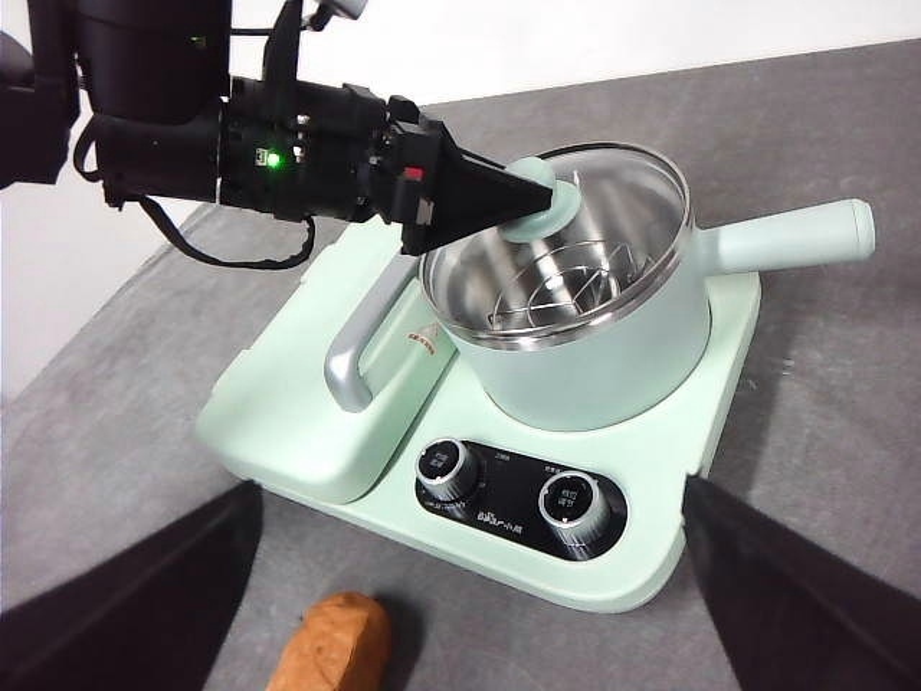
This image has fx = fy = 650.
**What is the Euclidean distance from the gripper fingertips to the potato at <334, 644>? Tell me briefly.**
The distance separating the potato at <334, 644> from the fingertips is 28.9 centimeters.

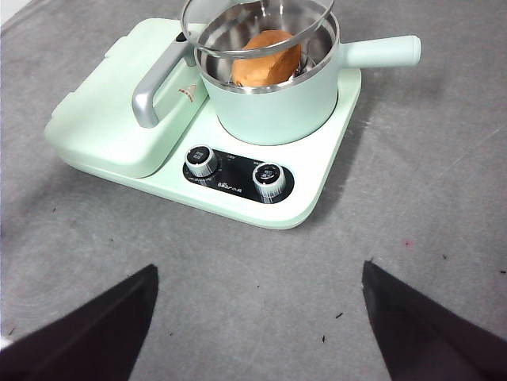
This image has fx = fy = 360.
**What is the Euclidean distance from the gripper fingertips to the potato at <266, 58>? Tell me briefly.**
The distance separating the potato at <266, 58> from the fingertips is 29.8 centimeters.

